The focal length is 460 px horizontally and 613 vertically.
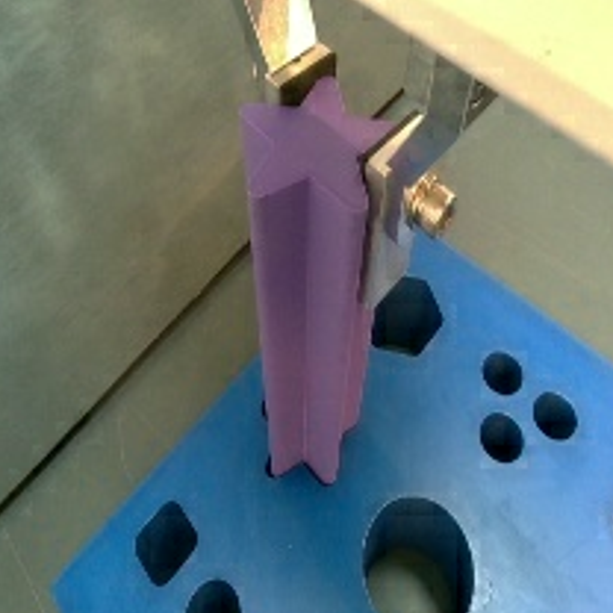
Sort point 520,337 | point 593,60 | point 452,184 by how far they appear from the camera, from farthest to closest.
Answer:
point 452,184 → point 520,337 → point 593,60

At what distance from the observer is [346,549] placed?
18.9 centimetres

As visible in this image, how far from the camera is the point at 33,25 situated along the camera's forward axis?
0.907 feet

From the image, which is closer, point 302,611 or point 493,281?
point 302,611

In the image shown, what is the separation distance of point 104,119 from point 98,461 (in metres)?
0.16

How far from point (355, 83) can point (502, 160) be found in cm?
12.9

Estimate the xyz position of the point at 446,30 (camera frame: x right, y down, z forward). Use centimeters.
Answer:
(2.1, -3.1, 7.1)

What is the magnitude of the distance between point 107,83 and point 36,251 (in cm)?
9.1

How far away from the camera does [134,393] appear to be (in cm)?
29.3

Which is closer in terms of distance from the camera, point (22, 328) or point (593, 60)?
point (593, 60)

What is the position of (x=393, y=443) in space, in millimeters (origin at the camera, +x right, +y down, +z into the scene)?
(39, 47, 207)

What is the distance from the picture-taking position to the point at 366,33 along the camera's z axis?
40.0cm

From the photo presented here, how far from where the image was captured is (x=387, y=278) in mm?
132

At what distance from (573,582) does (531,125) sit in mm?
303

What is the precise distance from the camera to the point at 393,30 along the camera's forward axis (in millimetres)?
415

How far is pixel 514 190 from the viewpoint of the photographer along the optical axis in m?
0.35

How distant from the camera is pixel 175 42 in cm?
31.8

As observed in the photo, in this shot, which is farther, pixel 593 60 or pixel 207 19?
pixel 207 19

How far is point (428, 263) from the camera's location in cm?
25.9

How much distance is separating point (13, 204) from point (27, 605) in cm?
16.6

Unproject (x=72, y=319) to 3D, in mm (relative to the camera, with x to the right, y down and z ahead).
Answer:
(-143, 6, 280)

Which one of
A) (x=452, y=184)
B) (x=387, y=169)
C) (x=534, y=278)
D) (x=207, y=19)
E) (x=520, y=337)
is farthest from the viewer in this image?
(x=452, y=184)

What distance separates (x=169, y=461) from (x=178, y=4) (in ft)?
0.77
